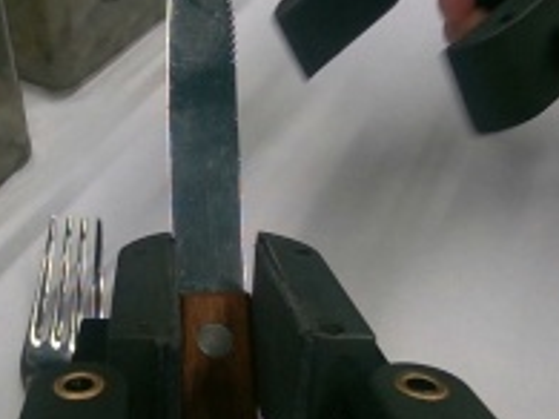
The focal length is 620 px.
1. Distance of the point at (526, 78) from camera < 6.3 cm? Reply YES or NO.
NO
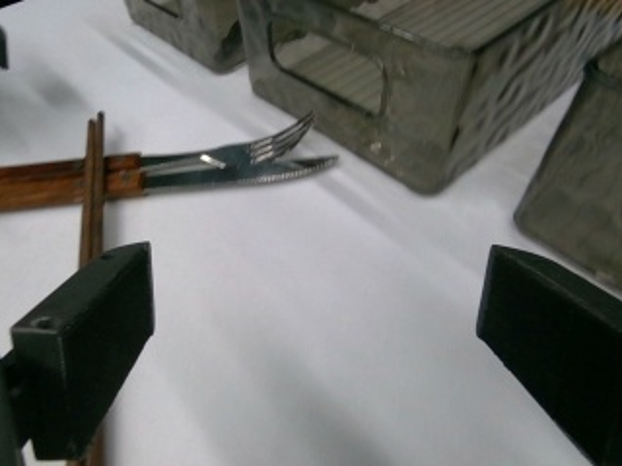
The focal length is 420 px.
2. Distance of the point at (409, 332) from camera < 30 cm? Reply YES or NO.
YES
